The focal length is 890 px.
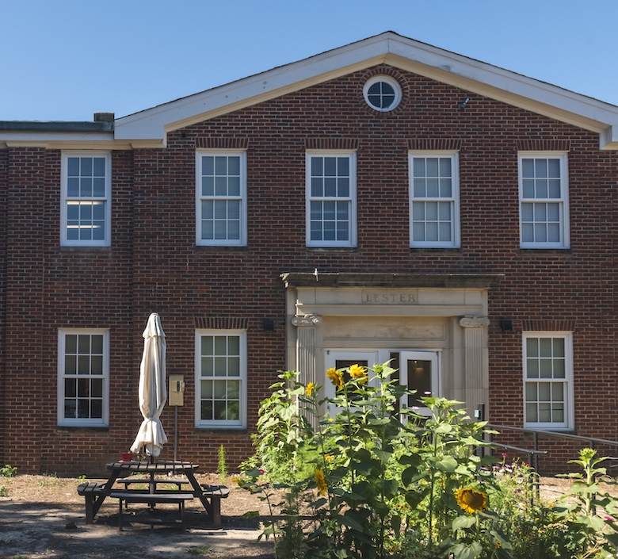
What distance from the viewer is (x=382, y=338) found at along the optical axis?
16.7m

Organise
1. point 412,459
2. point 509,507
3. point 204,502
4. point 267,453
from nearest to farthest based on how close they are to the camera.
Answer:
point 412,459 < point 509,507 < point 204,502 < point 267,453

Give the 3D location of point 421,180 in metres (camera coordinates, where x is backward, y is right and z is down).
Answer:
(-17.16, 2.16, -1.91)

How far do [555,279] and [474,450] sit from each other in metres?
4.56

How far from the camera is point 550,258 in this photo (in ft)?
55.8

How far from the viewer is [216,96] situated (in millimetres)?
16750

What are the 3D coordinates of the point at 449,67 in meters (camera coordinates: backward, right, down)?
(-16.91, 2.67, -4.03)

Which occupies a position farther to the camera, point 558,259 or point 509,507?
point 558,259

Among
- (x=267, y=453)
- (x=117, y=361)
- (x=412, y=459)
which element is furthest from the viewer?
(x=117, y=361)

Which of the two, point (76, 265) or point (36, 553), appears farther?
point (76, 265)

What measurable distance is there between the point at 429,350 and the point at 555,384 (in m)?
2.51

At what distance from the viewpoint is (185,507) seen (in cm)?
1245

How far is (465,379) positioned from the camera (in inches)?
650

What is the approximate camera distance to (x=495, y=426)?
621 inches

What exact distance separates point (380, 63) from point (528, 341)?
6006 mm

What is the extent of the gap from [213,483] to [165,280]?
12.6 ft

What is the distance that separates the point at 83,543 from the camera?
9688 millimetres

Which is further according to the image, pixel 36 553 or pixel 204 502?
pixel 204 502

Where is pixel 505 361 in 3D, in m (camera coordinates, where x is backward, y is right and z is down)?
(-16.72, 3.69, 1.53)

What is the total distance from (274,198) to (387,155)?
2.32 meters

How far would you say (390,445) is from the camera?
7.50m

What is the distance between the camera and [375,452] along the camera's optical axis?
7320mm

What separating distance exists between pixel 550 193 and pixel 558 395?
3879mm
